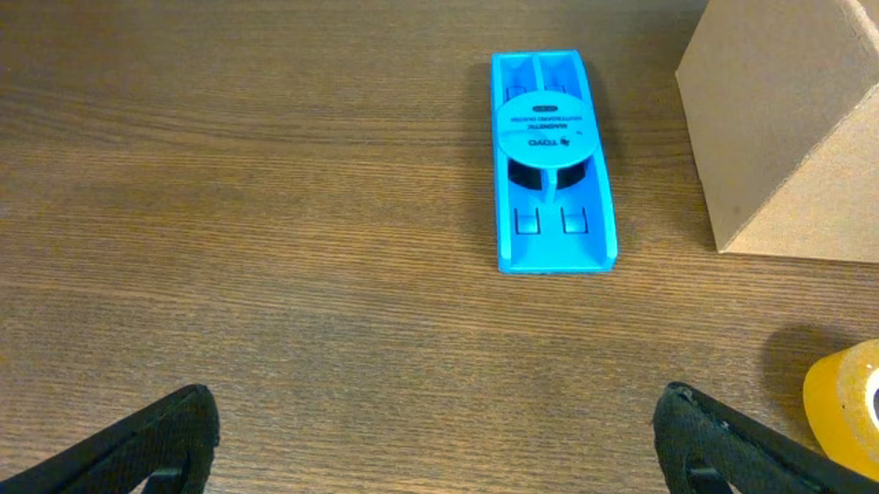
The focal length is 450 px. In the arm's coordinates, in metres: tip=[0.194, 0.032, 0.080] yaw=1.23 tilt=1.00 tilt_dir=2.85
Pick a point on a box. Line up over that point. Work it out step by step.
Box: at (779, 66)
Going straight down, the gripper lands at: (454, 456)
Offset right in the picture ≈ 0.130 m
Offset up in the picture ≈ 0.130 m
Picture right, in the arm's axes = (cos(yaw), sin(yaw)) = (cos(1.23), sin(1.23)) = (0.334, 0.942)
Picture up, in the arm's axes = (-sin(yaw), cos(yaw)) = (-0.942, 0.334)
Move = offset right * picture right + offset up * picture up = 0.130 * (0.334, 0.942) + 0.130 * (-0.942, 0.334) = (-0.079, 0.166) m
Goal = tip + move = (0.194, 0.032) + (-0.079, 0.166) = (0.115, 0.198) m
Length of the move = sqrt((-0.079)^2 + 0.166^2) = 0.184 m
Lined up before the move (within 0.02 m)? 0.184 >= 0.02, so no
